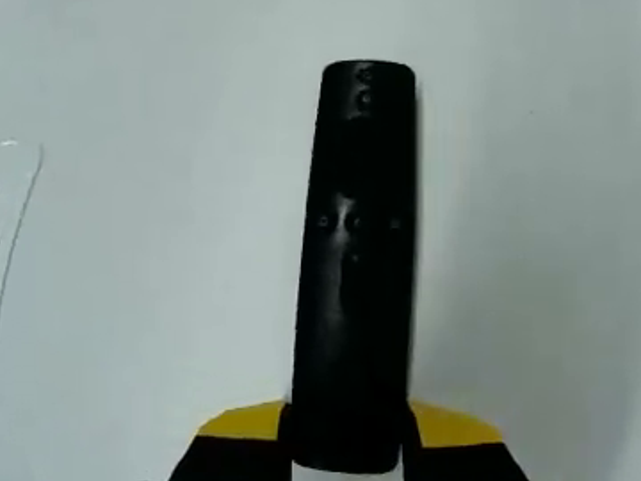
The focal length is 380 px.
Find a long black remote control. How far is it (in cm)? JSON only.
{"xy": [348, 414], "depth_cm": 10.3}
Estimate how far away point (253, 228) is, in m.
0.144
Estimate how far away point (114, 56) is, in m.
0.173
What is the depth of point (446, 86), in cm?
15.6
